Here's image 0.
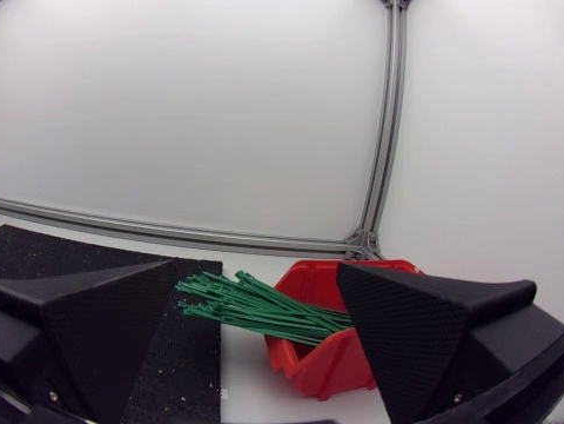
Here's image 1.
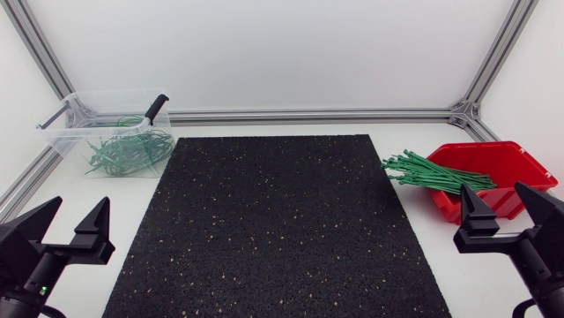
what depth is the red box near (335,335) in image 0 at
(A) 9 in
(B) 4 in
(A) 9 in
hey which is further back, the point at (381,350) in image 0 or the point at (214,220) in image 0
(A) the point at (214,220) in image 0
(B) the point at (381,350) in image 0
(A) the point at (214,220) in image 0
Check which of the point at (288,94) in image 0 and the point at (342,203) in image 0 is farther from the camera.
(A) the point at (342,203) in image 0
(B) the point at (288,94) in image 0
(A) the point at (342,203) in image 0
